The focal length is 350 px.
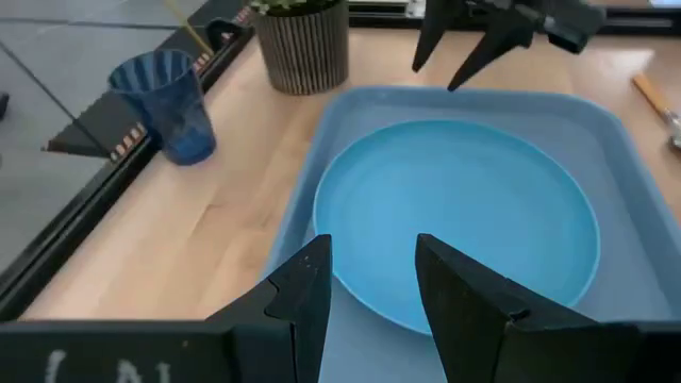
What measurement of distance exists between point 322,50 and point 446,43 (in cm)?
24.1

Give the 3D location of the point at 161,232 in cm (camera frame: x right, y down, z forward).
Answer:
(-19.1, 4.0, 35.9)

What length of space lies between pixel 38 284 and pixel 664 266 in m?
0.557

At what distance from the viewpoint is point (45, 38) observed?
103.09 inches

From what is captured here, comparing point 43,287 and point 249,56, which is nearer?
point 43,287

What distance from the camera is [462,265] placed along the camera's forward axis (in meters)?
0.081

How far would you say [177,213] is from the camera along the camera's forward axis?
0.374 metres

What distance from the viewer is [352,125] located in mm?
457

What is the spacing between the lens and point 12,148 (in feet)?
5.942

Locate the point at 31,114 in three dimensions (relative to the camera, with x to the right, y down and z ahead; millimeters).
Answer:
(-1838, -473, 2007)

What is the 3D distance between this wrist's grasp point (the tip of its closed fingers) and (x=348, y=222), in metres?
0.234

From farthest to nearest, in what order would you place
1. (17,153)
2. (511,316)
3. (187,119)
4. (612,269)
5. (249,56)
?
(17,153) > (249,56) > (187,119) > (612,269) > (511,316)

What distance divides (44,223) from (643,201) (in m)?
1.932

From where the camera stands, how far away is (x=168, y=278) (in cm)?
32.2

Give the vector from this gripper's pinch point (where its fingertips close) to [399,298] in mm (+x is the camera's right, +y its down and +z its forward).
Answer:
(37, 69, 181)

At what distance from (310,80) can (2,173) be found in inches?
79.74

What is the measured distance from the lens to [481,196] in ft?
1.170

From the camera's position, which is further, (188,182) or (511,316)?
(188,182)

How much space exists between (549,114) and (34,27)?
3.821 meters

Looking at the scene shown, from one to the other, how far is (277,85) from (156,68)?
0.564ft

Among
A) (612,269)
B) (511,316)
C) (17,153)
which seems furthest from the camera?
(17,153)

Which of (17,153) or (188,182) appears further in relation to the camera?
(17,153)

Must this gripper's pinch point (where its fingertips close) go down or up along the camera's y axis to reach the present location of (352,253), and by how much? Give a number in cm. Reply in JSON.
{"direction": "down", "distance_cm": 3.6}

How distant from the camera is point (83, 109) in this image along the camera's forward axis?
1.973m

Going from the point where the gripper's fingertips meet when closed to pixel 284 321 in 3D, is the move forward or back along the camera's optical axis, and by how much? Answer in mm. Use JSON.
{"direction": "back", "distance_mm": 52}

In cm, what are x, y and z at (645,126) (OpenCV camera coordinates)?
(37.4, -8.5, 42.1)

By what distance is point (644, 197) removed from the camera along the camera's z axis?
12.80 inches
